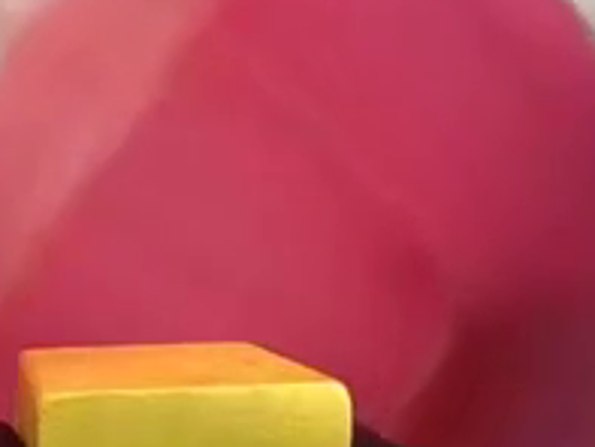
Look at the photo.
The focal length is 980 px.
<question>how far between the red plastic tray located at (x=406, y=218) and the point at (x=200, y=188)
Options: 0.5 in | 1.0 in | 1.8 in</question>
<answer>1.8 in</answer>
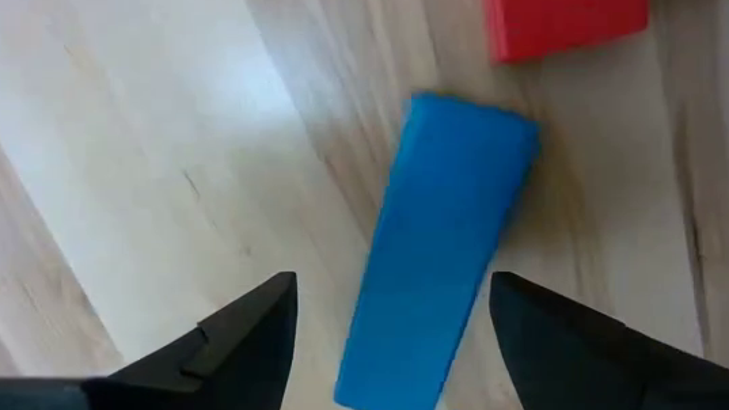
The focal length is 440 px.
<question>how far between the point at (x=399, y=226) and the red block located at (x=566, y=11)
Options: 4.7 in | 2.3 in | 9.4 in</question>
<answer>2.3 in</answer>
